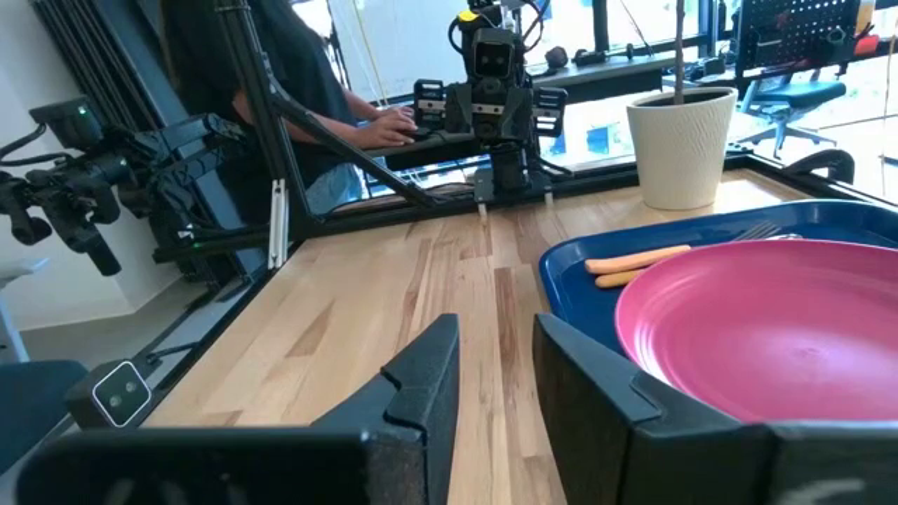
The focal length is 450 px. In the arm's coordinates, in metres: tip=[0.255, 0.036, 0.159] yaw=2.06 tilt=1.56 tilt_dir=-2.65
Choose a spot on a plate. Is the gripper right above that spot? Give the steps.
Plate: at (759, 320)
Going straight down, the gripper lands: below the image
Gap right in the image: about 0.202 m
Gap up in the image: about 0.215 m
Image right, in the arm's axes = (cos(yaw), sin(yaw)) = (cos(2.06), sin(2.06)) = (-0.470, 0.883)
Image up, in the arm's axes = (-sin(yaw), cos(yaw)) = (-0.883, -0.470)
Move = gap right * image right + gap up * image up = 0.202 * (-0.470, 0.883) + 0.215 * (-0.883, -0.470) = (-0.285, 0.077) m
Target = tip + move = (0.255, 0.036) + (-0.285, 0.077) = (-0.030, 0.113) m
Length of the move = sqrt((-0.285)^2 + 0.077^2) = 0.295 m
Lined up (within 0.02 m)? 0.295 >= 0.02, so no
